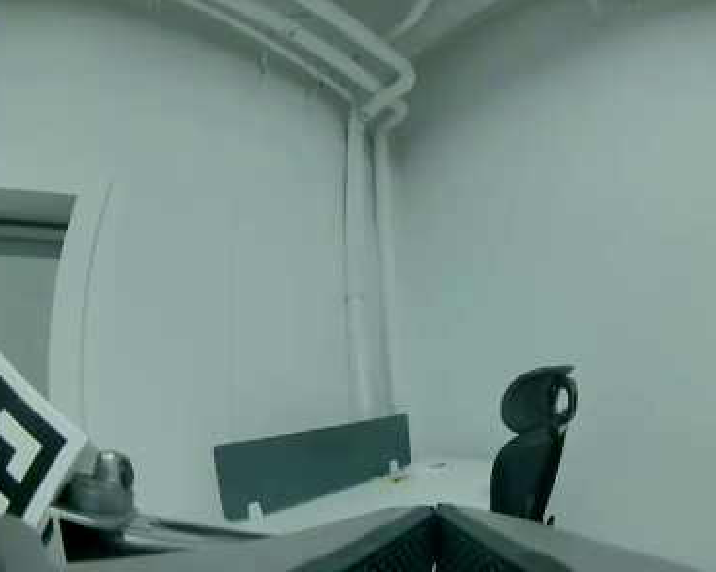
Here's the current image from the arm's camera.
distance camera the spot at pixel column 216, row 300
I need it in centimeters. 104.8
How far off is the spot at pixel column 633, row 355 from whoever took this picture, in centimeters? 74.7
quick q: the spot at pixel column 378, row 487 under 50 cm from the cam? Nope
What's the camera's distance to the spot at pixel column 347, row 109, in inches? 73.3
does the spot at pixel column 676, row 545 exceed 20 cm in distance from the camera Yep
